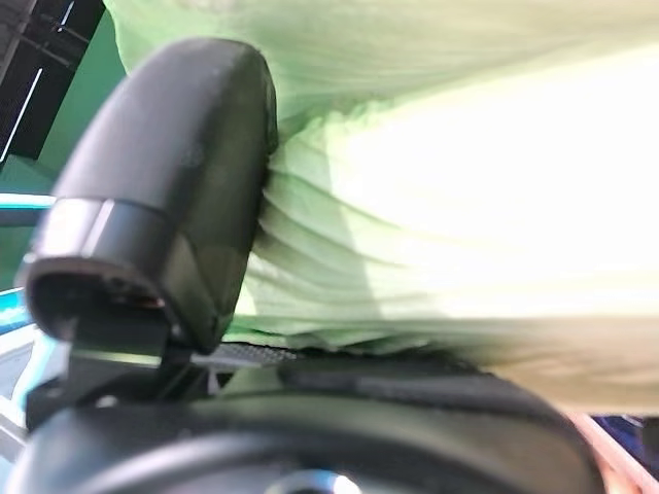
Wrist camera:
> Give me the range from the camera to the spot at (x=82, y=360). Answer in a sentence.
From where the picture was taken, the spot at (x=82, y=360) is about 5.1 cm away.
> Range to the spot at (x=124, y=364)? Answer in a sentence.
The z-distance from the camera to the spot at (x=124, y=364) is 5.1 cm.
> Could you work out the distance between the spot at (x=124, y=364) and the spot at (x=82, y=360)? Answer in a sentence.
The distance from the spot at (x=124, y=364) to the spot at (x=82, y=360) is 0.7 cm.
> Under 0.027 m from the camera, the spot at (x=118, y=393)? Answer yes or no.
No
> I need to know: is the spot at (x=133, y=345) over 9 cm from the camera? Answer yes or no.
No
